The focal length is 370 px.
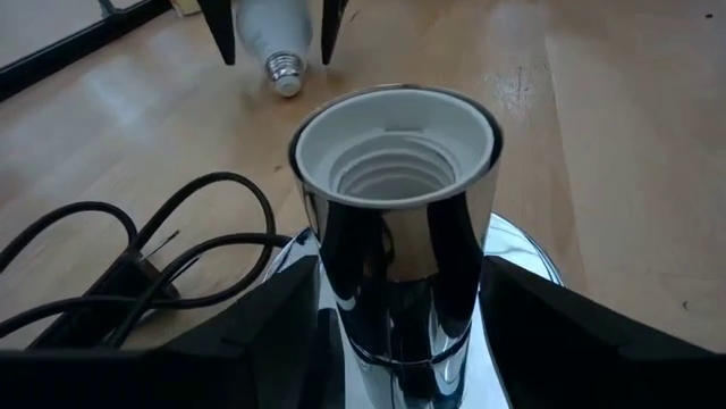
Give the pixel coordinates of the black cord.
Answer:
(145, 232)

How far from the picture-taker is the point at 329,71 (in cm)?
29.4

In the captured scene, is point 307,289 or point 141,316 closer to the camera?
point 307,289

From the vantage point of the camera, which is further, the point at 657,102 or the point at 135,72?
the point at 135,72

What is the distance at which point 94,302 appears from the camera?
0.145 meters

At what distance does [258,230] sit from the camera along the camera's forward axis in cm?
17.7

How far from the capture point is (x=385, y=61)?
291mm

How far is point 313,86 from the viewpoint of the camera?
0.278 meters

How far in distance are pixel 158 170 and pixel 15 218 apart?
0.273 feet

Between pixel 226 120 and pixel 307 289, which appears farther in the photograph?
pixel 226 120

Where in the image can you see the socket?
(395, 227)

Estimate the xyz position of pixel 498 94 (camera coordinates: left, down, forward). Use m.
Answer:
(-0.085, -0.072, 0.233)

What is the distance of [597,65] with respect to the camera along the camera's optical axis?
242mm

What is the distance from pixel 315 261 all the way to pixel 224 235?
3.35 inches

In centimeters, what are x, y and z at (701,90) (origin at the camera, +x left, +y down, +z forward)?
(-19.0, -6.6, 20.6)

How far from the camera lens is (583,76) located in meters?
0.235

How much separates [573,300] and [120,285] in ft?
0.543

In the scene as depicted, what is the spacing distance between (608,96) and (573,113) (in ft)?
0.094

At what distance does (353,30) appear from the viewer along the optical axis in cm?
35.1
